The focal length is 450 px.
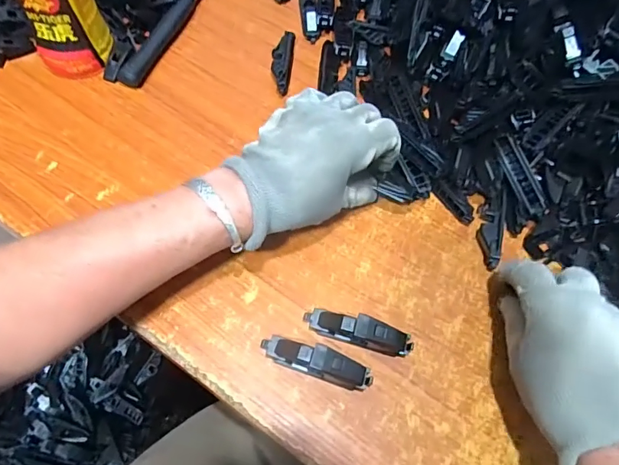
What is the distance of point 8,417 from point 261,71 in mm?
617

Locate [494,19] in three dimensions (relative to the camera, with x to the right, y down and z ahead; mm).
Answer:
(167, -194, 421)

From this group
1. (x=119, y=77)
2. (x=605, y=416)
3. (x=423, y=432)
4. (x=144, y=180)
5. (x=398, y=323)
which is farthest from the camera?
(x=119, y=77)

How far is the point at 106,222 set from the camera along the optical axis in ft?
0.91

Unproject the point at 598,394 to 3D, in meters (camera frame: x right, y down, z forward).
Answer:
(0.164, 0.092, 0.266)

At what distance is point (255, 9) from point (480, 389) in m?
0.45

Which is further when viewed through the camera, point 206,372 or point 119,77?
point 119,77

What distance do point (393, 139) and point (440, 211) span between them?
0.11 meters

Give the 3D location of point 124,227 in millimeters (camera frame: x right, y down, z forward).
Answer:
(-115, -3, 279)

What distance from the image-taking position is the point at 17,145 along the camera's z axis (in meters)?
0.41

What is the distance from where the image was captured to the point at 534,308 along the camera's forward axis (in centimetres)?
30.2

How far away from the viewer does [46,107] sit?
0.43 metres

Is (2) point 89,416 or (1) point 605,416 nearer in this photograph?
(1) point 605,416

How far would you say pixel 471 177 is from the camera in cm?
40.9

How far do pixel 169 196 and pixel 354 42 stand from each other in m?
0.29

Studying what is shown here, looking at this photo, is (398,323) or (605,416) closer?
(605,416)

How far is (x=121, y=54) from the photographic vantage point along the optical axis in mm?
455

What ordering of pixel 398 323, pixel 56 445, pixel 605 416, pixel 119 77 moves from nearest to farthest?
pixel 605 416 < pixel 398 323 < pixel 119 77 < pixel 56 445

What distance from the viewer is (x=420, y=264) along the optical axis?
38.8cm

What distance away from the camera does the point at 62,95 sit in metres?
0.44

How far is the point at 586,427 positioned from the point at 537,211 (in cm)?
18.8

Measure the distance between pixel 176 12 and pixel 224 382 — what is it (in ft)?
1.24

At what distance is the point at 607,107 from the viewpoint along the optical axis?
407mm
